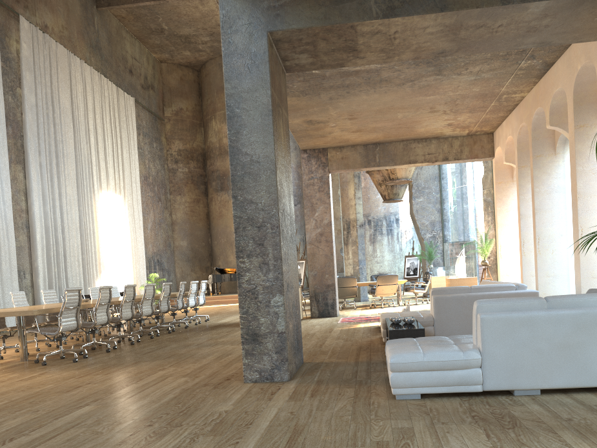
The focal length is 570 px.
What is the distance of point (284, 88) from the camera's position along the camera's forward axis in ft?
21.0

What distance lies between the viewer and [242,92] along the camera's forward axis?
5517 mm

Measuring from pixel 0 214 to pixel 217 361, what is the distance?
34.1ft

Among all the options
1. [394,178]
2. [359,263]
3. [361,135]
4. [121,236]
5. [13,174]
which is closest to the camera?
[361,135]

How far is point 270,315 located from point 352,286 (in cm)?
987

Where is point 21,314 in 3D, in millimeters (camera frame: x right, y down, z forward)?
(-3554, 1154, 7233)

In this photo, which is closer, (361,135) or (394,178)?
(361,135)

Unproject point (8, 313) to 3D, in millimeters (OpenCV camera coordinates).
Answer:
(-3738, 1149, 7255)

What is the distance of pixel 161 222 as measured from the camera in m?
26.3

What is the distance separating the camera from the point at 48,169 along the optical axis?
1717 cm

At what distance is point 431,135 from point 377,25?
290 inches

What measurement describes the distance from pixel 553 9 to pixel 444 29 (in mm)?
963

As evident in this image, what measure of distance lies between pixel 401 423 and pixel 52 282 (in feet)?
49.7

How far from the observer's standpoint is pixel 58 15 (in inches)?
755

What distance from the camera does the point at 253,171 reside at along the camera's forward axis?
5440 millimetres

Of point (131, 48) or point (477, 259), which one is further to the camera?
point (477, 259)

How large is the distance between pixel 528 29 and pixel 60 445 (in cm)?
553

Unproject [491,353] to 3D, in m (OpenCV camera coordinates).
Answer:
(1.44, 0.96, 4.11)

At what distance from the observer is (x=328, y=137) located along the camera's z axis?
12.2 m

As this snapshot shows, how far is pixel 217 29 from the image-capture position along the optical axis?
993 inches

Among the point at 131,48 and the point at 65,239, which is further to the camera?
the point at 131,48

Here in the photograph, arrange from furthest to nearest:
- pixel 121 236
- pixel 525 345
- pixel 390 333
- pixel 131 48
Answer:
pixel 131 48 → pixel 121 236 → pixel 390 333 → pixel 525 345

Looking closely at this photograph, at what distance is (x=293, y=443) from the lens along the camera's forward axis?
3230 millimetres
